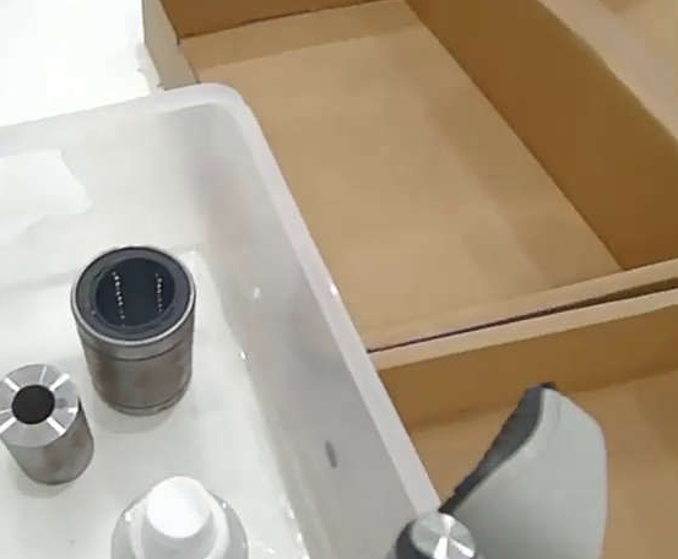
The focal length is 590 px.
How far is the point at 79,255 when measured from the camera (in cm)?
30.2

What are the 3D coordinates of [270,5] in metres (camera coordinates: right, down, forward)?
(-0.052, -0.201, 0.465)

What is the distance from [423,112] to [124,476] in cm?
31.0

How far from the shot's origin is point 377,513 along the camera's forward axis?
200 millimetres

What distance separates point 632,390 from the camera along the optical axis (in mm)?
335

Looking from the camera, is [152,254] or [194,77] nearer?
[152,254]

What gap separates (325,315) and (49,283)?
7.04 inches

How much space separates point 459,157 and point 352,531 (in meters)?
0.27

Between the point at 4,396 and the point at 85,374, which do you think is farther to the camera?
the point at 85,374

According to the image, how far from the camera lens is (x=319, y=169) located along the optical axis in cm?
39.0

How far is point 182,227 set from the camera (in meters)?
0.32

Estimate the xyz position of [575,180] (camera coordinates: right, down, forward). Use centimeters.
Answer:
(13.2, -5.5, 40.2)

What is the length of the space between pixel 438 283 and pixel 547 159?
12.1cm

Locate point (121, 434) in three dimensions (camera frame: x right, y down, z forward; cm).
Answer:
(-10.3, 7.5, 26.5)

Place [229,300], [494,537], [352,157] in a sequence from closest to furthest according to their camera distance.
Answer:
[494,537] → [229,300] → [352,157]

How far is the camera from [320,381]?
0.743 ft

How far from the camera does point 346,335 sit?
20.6 cm

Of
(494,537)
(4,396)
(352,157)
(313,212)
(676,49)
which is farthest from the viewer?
(676,49)

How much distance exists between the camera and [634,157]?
36.9 cm

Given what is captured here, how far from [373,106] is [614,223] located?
0.531 feet

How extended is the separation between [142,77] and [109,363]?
0.27 meters

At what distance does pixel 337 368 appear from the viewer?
0.21m

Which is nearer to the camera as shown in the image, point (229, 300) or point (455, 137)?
point (229, 300)
